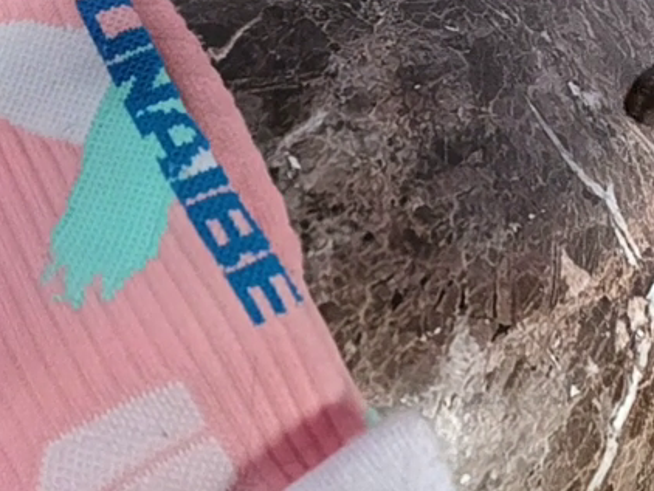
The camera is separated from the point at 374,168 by 5.6 inches.
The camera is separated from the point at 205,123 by 4.2 inches.
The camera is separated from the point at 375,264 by 5.3 inches.
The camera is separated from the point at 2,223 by 3.3 inches.
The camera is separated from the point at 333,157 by 5.5 inches.
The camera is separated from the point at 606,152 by 7.3 inches.
